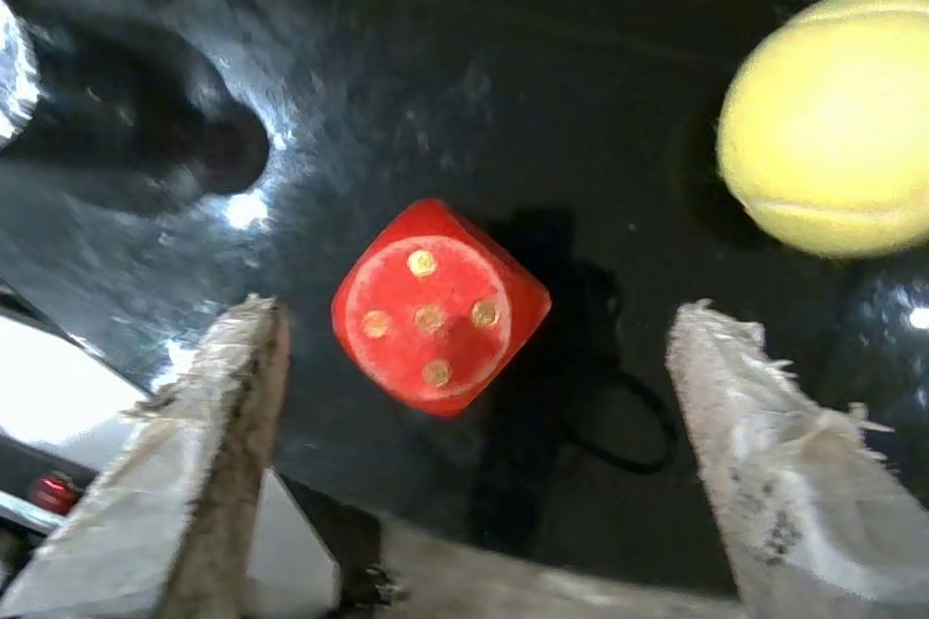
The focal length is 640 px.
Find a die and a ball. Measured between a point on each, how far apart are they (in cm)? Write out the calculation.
Die: pixel (439, 307), depth ≈ 17.1 cm
Ball: pixel (876, 123), depth ≈ 14.1 cm
Gap across the image ≈ 10.5 cm
Depth gap = 17.1 - 14.1 = 3.0 cm
Straight-line distance = √(gap across the image² + depth gap²) = √(10.5² + 3.0²) = 10.9 cm
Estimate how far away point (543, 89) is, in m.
0.208
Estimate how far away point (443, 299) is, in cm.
17.1
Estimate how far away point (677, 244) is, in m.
0.208
